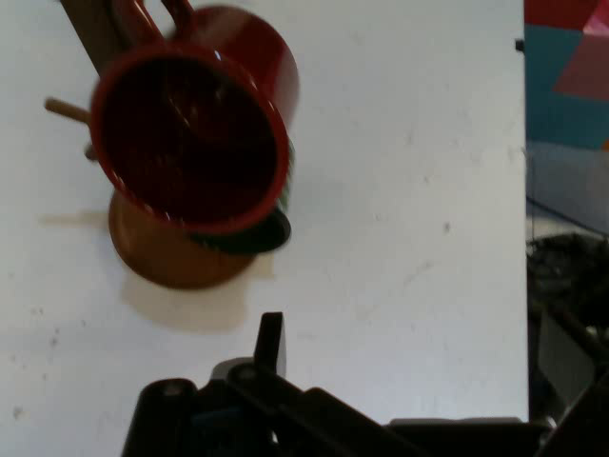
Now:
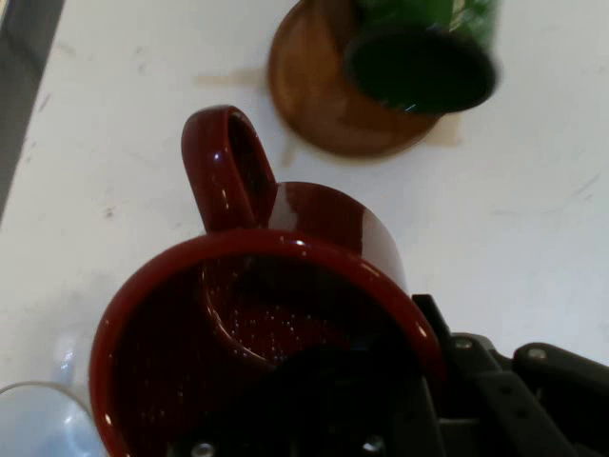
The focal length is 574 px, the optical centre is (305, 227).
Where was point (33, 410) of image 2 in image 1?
out of view
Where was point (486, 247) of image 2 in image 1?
[296, 364]
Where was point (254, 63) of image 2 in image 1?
[99, 208]
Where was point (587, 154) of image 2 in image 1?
[370, 285]
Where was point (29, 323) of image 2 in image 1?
out of view
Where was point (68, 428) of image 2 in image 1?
out of view
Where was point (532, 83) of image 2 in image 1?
[328, 229]
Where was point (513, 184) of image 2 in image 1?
[316, 309]
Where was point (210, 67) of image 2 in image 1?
[56, 210]
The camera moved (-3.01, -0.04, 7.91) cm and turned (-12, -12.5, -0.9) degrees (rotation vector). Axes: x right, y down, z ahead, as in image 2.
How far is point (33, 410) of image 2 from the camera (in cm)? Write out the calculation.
Same point in image 1: out of view, so can't triangulate
Depth by eye ~ 44.9 cm
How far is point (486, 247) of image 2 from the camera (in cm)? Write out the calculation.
Same point in image 1: (296, 364)
Lens distortion: small
Without the rotation = (296, 364) rotated by (12, 12.5, 0.9) degrees = (421, 243)
Parallax in x = 421 - 486 = -65 px
Pixels from centre = 421 - 305 = 116 px
Depth = (focal length * move right - pixels from centre * move ahead) / parallax = (574 * (-3.01) - 116 * 7.91) / (-65) = (-1727.74 - 917.56) / (-65) = -2645.3 / (-65) = 40.7 cm
